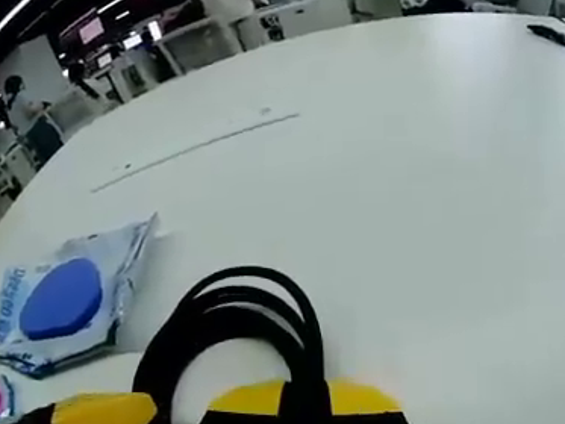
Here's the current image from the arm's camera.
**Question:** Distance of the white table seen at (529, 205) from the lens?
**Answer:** 156 mm.

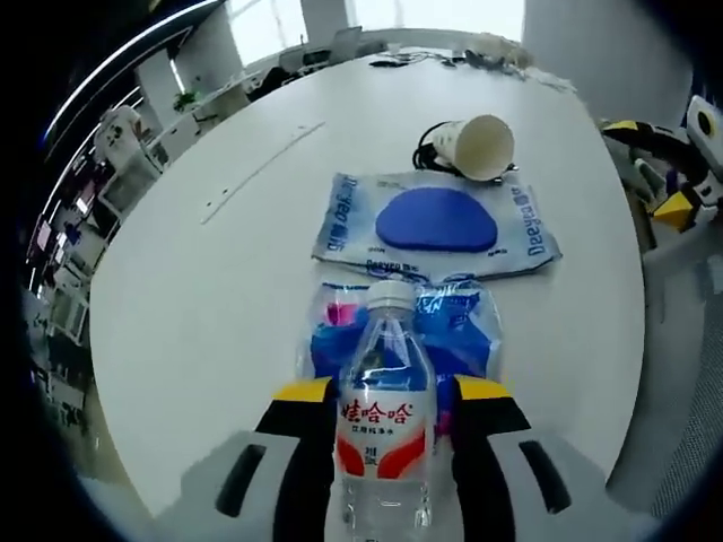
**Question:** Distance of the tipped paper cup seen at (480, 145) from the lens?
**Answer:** 195 mm.

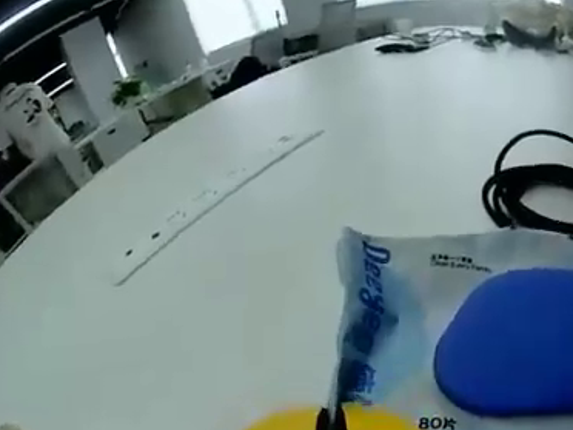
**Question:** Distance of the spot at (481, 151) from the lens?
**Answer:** 260 mm.

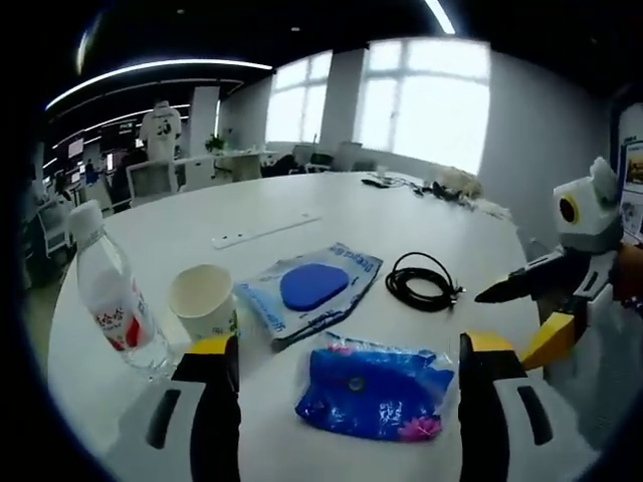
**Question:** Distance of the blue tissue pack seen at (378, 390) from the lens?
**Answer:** 155 mm.

